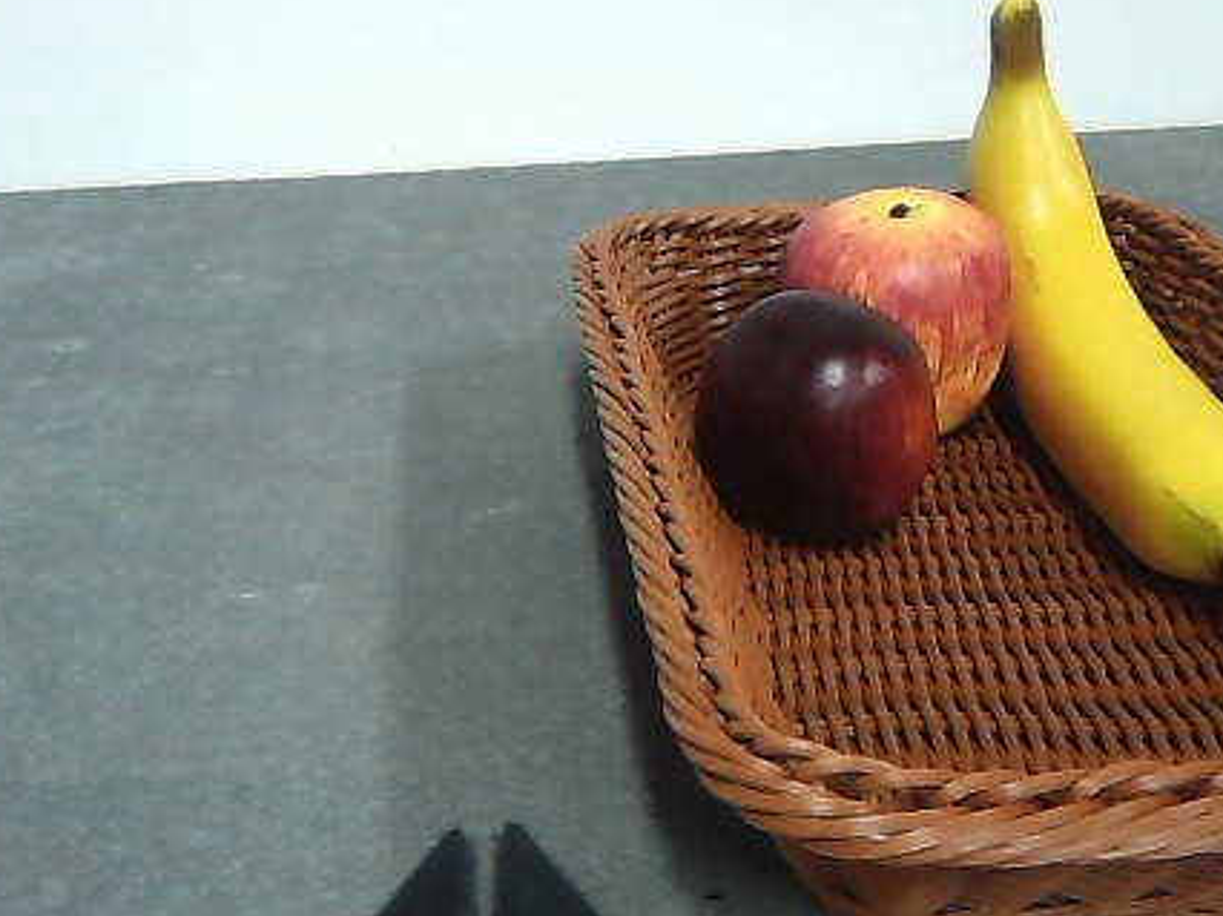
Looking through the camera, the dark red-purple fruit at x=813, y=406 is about 33 centimeters away.
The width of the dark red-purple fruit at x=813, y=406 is 6 centimeters.
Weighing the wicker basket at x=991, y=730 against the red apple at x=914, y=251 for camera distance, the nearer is the wicker basket.
